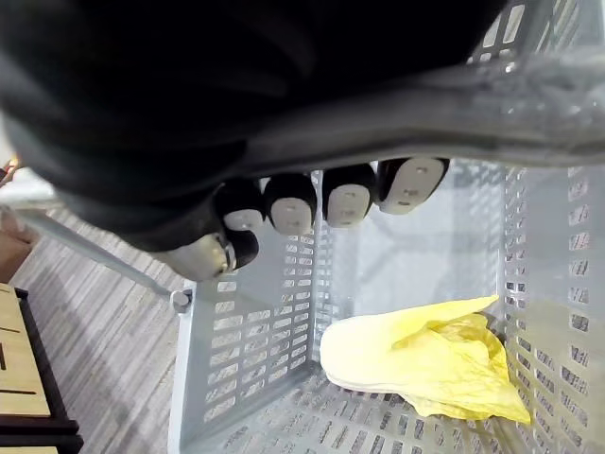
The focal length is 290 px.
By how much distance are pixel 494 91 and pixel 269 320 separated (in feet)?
0.845

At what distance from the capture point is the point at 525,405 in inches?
8.54

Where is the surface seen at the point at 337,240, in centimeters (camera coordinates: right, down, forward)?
(5.3, 0.4, 36.1)

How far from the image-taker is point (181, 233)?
0.245 ft

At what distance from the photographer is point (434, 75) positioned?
2.24 inches

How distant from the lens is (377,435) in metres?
0.235

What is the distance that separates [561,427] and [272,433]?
192mm

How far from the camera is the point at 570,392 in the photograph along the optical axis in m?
0.148

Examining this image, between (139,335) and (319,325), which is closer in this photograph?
(319,325)

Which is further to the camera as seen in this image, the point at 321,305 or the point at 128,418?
the point at 128,418

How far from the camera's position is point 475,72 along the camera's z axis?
5.6 cm

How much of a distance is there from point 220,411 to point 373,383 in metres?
0.142

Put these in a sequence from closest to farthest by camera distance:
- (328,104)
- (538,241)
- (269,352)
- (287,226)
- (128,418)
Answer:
(328,104) < (287,226) < (538,241) < (269,352) < (128,418)

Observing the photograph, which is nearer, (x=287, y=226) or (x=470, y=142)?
(x=470, y=142)

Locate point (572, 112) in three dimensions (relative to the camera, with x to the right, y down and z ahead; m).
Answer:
(0.052, -0.023, 0.052)

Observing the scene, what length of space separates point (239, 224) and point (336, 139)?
4.8 centimetres

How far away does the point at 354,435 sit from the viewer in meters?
0.236

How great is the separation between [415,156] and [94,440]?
4.976 ft

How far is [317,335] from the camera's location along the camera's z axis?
361 millimetres

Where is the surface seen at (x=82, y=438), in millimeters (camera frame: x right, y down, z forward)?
(-831, 788, 1100)

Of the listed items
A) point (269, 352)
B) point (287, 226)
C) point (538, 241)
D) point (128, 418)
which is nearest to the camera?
point (287, 226)

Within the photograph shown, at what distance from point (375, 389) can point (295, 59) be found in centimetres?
29.1

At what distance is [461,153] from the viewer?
6.4cm
